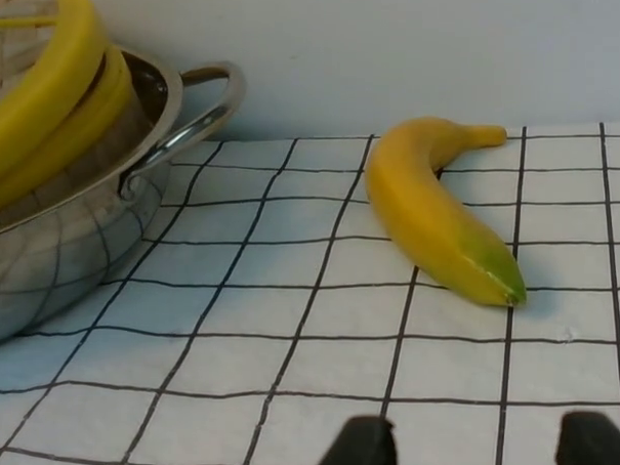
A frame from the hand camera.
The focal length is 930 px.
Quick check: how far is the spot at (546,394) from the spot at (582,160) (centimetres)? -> 20.9 centimeters.
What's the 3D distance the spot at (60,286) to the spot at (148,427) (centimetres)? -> 9.9 centimeters.
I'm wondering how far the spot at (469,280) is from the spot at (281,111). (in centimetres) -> 23.0 centimeters.
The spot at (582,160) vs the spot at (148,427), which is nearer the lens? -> The spot at (148,427).
